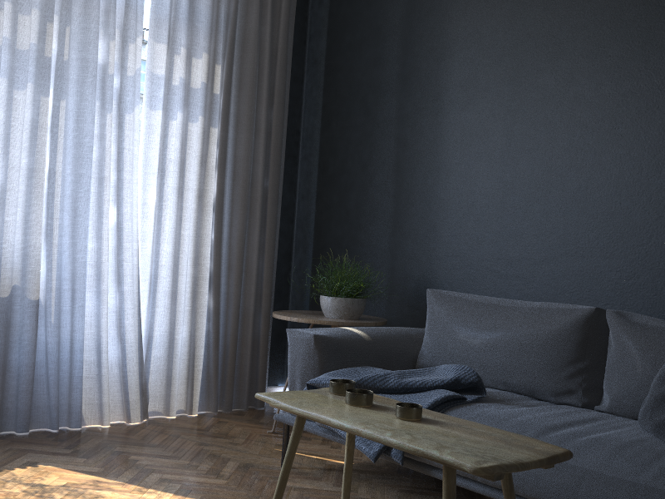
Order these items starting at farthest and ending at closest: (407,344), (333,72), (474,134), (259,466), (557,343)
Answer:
1. (333,72)
2. (474,134)
3. (407,344)
4. (259,466)
5. (557,343)

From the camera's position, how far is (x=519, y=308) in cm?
305

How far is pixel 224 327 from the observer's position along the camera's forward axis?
13.7 feet

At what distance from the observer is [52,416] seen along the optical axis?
11.4ft

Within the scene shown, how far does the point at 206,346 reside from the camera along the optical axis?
410 cm

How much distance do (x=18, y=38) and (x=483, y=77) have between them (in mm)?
2206

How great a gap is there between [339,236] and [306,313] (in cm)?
65

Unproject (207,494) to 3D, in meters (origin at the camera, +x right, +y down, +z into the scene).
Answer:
(-0.47, 0.91, 2.76)

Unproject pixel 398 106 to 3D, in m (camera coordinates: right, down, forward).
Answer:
(0.36, -0.79, 4.06)

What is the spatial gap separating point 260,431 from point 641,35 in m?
2.55

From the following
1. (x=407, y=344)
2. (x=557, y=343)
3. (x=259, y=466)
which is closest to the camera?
(x=557, y=343)

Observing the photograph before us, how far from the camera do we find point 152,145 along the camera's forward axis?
3826mm

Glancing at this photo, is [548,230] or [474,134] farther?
[474,134]

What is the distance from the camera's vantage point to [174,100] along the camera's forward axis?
3860 millimetres

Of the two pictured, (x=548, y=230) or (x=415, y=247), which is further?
(x=415, y=247)

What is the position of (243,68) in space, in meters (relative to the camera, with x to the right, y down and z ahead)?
(-0.51, -1.03, 4.18)

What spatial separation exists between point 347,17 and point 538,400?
260 centimetres

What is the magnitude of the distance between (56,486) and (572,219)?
92.6 inches

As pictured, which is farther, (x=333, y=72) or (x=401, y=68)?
(x=333, y=72)

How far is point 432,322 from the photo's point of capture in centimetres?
331

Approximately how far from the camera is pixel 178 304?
3.93 meters

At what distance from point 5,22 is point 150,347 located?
1.72 m

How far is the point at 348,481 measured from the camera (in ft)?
6.74
